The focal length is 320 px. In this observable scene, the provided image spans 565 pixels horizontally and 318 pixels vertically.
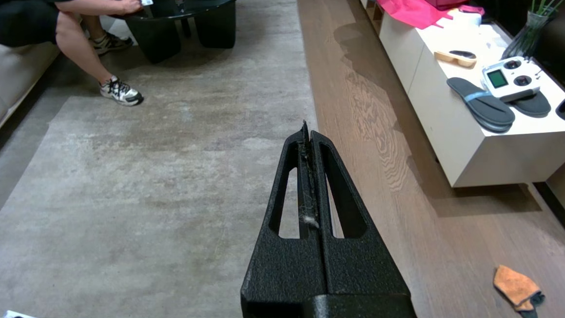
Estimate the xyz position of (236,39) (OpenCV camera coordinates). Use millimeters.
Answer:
(-328, -842, 2216)

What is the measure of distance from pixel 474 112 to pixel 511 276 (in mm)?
582

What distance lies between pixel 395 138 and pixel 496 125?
0.564 m

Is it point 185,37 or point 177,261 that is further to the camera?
point 185,37

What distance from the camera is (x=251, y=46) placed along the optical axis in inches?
84.45

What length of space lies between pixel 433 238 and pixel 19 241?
1648 mm

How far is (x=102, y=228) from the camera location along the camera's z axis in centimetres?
128.2

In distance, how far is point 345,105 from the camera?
1.732 m

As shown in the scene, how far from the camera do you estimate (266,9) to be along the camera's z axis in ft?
8.195

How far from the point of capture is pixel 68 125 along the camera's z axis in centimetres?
167.9

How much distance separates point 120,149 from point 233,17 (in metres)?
1.074

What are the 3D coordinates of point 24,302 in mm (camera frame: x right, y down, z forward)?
(-919, 511, 1106)

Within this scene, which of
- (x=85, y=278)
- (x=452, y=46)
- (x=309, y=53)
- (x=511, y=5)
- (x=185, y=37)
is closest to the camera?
(x=85, y=278)

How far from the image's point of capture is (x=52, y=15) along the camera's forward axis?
4.654 feet

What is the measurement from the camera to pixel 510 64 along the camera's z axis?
3.740 feet

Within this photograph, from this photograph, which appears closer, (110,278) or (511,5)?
(110,278)

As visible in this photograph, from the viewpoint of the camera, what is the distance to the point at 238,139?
1588 millimetres
